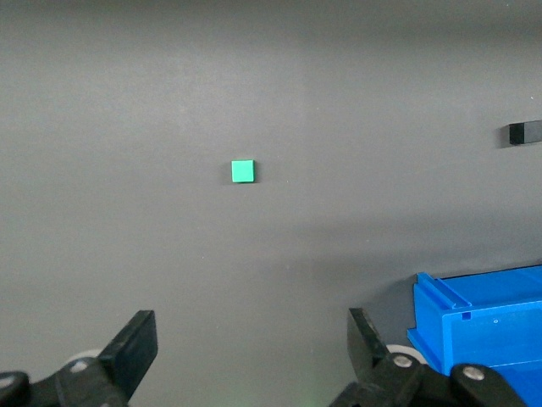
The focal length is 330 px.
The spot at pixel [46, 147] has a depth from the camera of 573 mm.
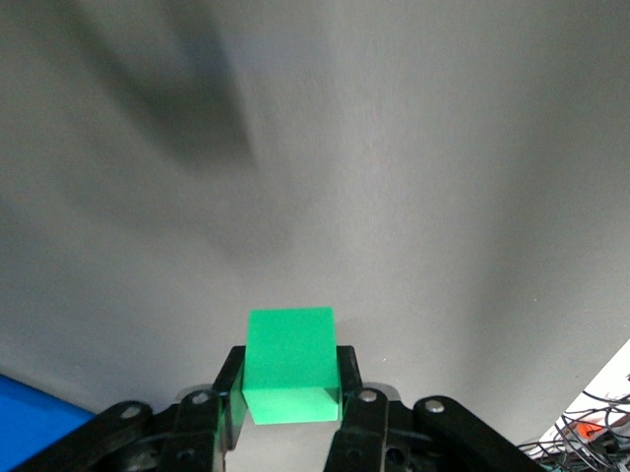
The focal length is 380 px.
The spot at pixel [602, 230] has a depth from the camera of 290 mm.
